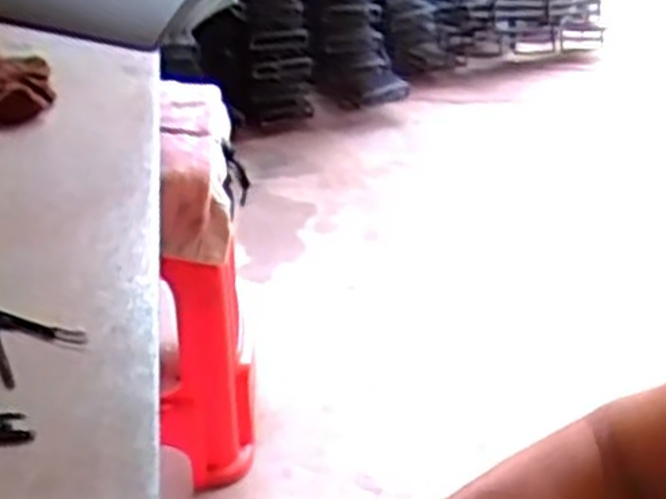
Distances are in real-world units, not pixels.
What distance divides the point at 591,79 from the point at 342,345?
1361 mm

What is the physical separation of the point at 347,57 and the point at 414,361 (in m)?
0.732

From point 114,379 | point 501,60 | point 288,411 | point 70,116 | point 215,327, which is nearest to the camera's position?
point 114,379

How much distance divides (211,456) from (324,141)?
912mm

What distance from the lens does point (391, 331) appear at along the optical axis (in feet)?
5.617

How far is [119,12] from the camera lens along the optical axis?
4.203ft

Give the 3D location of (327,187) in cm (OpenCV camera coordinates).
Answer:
(-1.0, -12.3, 197.5)

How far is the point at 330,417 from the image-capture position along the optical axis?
1.497m

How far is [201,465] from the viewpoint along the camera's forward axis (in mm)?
1340

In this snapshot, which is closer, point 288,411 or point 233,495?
point 233,495

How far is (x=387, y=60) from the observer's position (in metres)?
2.149

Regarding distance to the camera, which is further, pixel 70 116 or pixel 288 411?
pixel 288 411

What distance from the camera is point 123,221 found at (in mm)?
857

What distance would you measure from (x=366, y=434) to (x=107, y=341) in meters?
0.784

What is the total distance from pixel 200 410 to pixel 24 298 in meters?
0.606

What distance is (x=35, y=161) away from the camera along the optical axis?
0.935 metres

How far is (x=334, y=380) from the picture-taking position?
1.544 m

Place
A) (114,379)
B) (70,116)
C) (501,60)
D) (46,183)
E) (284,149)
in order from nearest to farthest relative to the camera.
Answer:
1. (114,379)
2. (46,183)
3. (70,116)
4. (284,149)
5. (501,60)

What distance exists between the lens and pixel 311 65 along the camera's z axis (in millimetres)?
2068

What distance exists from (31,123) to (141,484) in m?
0.493

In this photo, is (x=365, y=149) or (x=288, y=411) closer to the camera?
(x=288, y=411)

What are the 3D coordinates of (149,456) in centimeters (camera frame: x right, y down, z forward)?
(-11.6, 13.0, 62.6)

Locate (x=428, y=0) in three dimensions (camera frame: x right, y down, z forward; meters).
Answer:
(0.222, -0.574, 2.295)
